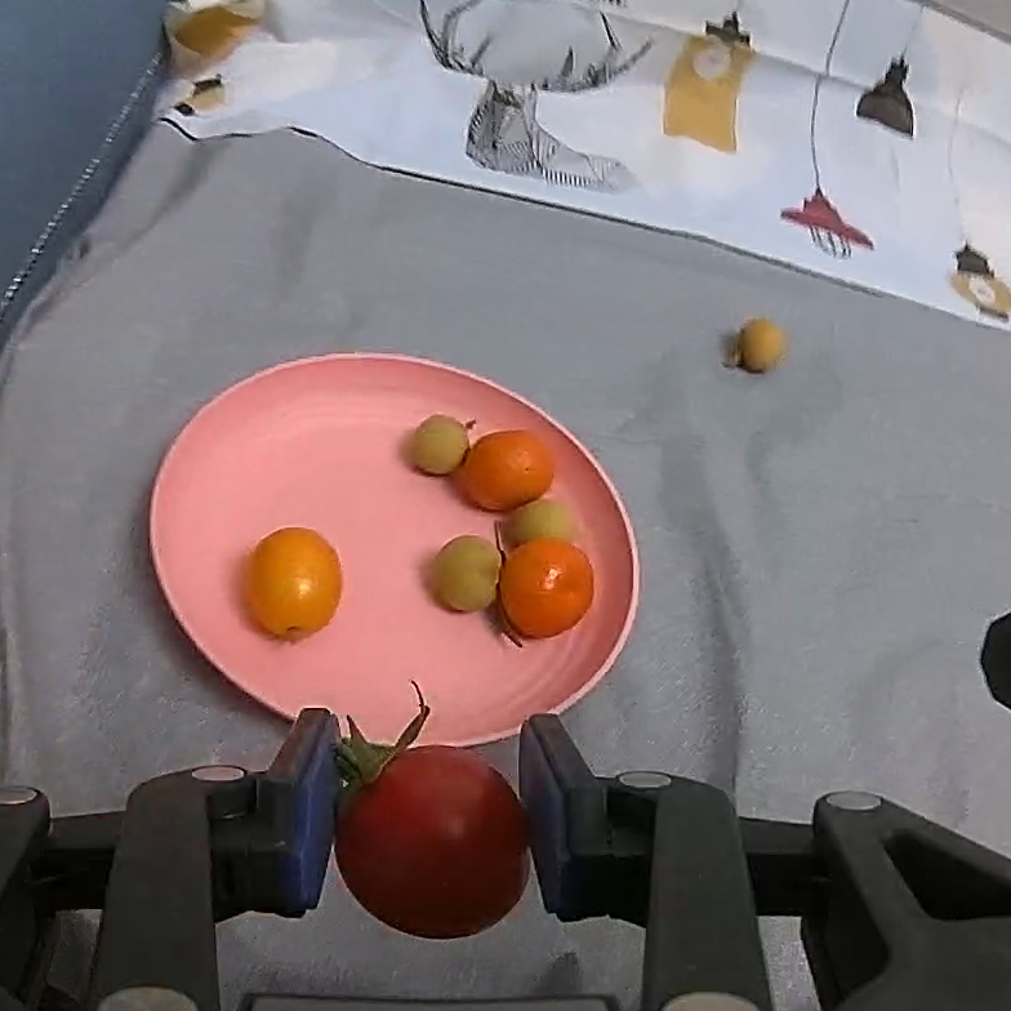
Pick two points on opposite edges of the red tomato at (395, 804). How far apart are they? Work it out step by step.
True size ≈ 3.5 cm
Edge pixels: (335, 744), (506, 915)
Apparent size = √((506 - 335)² + (915 - 744)²) = 242 px
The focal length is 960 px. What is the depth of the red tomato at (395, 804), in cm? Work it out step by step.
Depth = focal length × true size / apparent size = 960 × 3.5 / 242 = 13.9 cm
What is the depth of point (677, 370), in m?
0.51
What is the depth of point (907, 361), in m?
0.56
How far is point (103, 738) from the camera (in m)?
0.31
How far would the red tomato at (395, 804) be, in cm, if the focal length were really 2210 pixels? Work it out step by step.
Depth = focal length × true size / apparent size = 2210 × 3.5 / 242 = 32.0 cm
